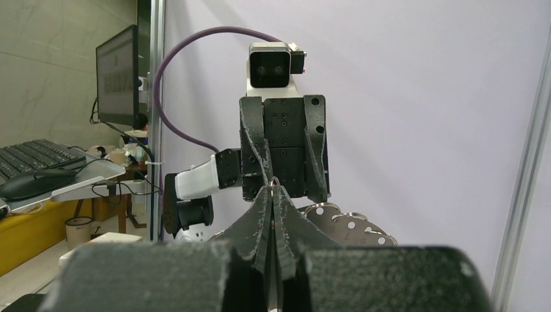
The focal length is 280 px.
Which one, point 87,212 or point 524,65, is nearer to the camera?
point 524,65

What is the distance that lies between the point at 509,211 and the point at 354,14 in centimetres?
68.9

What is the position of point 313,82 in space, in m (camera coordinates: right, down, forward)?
(0.099, -0.201, 0.740)

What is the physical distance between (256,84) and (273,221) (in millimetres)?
221

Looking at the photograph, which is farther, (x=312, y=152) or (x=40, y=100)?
(x=40, y=100)

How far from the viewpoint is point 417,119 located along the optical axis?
2.446 feet

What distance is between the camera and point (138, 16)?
3935mm

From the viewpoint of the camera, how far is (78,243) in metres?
2.477

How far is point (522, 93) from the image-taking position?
72.0 centimetres

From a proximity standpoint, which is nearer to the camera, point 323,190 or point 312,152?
point 323,190

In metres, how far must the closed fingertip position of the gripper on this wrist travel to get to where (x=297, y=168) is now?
0.131

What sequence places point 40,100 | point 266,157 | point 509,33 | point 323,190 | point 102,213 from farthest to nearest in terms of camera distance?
point 102,213 → point 40,100 → point 509,33 → point 266,157 → point 323,190

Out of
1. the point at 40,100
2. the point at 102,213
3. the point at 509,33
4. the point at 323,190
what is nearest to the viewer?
the point at 323,190

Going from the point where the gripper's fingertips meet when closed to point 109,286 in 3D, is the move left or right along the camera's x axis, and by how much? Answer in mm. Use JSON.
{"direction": "left", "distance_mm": 17}

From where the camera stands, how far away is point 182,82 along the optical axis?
2.446 feet

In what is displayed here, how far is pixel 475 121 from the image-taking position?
73.9 cm

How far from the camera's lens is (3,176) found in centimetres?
51.8

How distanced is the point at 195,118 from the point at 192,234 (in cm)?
33.1

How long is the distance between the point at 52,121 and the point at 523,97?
354.8 cm

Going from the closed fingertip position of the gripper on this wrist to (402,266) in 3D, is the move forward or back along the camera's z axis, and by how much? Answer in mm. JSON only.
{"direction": "back", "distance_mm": 118}

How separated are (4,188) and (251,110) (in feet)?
1.510

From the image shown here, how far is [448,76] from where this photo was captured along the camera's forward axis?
0.722m

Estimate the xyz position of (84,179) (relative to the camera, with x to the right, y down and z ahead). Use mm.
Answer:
(-351, 38, 508)

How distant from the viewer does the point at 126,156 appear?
101.04 inches

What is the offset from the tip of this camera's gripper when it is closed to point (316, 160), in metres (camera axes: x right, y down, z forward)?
(0.034, -0.016, 0.083)

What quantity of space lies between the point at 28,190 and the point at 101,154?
2394 millimetres

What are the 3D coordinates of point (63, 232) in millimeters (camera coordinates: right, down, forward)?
(-1951, 679, 2546)
